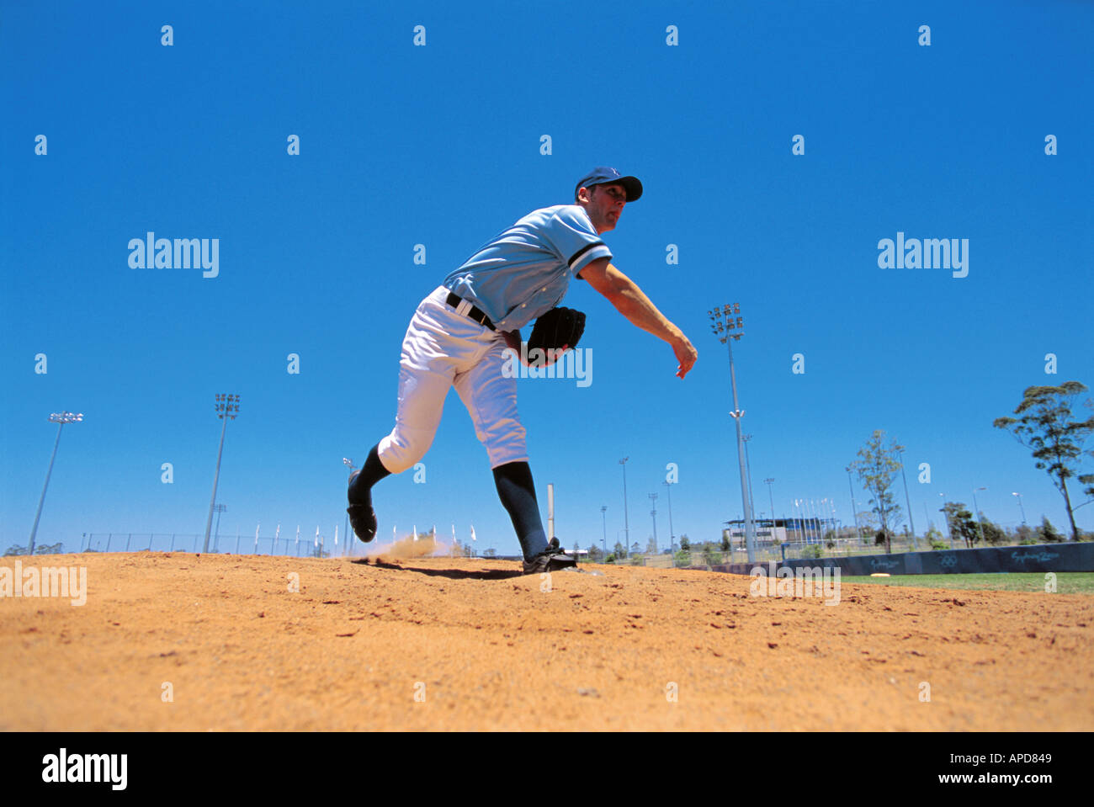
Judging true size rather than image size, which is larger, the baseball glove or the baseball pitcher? baseball pitcher
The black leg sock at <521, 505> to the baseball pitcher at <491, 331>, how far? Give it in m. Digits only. 0.7
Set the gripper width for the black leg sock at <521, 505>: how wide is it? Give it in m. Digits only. 0.1
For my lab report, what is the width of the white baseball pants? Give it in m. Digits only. 0.5
